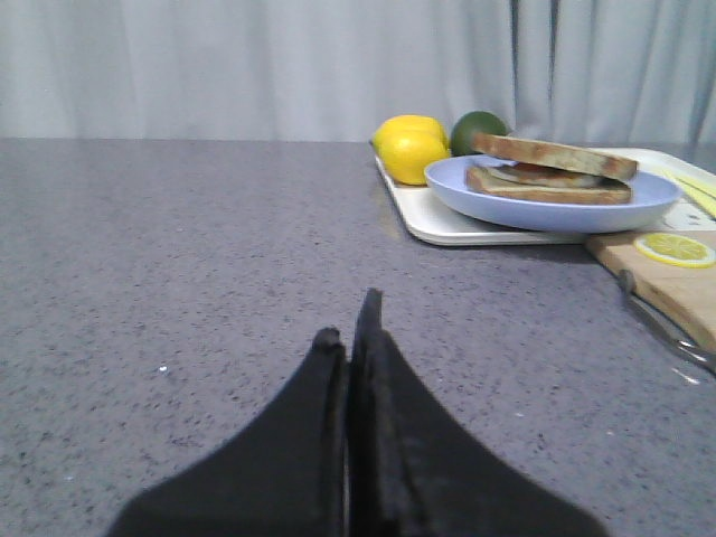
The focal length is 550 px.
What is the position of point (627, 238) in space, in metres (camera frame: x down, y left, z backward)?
(-0.004, -0.218, -0.448)

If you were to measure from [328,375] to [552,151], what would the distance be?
17.23 inches

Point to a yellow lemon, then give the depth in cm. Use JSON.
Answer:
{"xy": [411, 149], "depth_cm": 57.5}

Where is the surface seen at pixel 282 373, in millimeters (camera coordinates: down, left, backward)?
(73, 43, -309)

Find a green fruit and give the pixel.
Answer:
(478, 125)

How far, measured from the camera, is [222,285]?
0.40 meters

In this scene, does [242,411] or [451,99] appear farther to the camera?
[451,99]

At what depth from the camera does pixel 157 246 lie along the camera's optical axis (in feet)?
1.49

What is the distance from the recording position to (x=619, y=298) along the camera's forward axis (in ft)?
1.30

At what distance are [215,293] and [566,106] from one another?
24.04 inches

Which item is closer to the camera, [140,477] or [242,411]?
[140,477]

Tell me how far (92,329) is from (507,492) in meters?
0.34

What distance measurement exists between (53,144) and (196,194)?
294mm

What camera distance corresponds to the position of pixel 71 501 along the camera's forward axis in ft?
0.75

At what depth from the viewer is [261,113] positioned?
0.76 meters

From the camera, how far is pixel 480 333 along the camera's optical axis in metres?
0.35

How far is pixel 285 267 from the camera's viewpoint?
1.395ft

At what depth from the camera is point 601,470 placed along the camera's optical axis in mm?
252

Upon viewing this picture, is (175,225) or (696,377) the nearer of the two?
(696,377)
